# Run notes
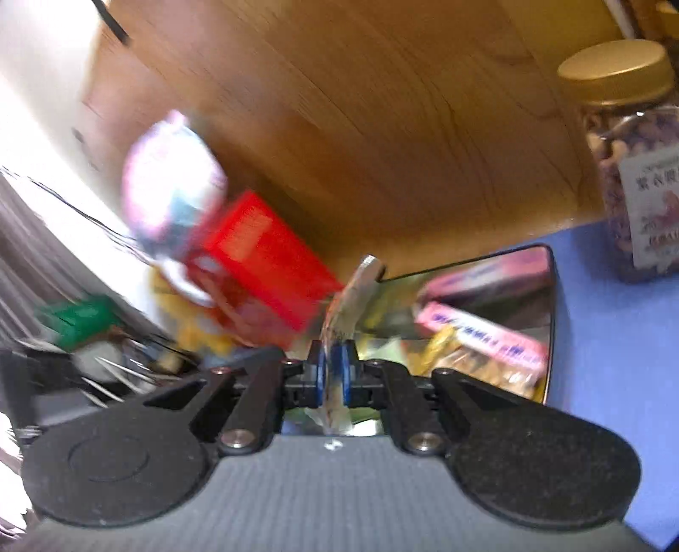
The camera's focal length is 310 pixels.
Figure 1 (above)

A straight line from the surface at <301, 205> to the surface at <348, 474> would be 37 cm long.
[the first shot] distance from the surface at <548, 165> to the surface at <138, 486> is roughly 31 cm
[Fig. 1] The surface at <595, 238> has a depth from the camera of 19 cm.
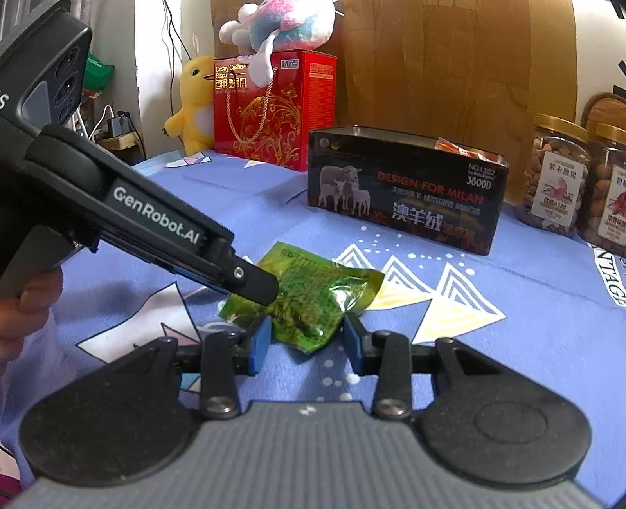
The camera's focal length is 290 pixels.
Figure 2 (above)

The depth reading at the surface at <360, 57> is 41 cm.
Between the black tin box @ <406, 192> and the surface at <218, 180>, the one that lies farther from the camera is the surface at <218, 180>.
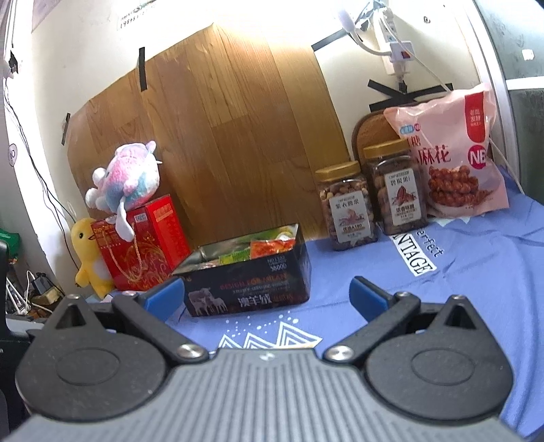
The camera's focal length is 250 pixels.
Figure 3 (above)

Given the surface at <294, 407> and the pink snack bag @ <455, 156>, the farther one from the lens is the pink snack bag @ <455, 156>.
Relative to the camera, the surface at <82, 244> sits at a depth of 51 cm.
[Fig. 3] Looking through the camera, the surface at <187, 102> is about 49 cm away.
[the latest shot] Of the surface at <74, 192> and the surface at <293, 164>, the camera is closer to the surface at <293, 164>.
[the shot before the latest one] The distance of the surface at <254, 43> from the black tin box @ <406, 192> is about 33 cm.
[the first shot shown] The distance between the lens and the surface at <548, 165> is 22 cm.
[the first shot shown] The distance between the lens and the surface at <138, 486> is 4 cm.
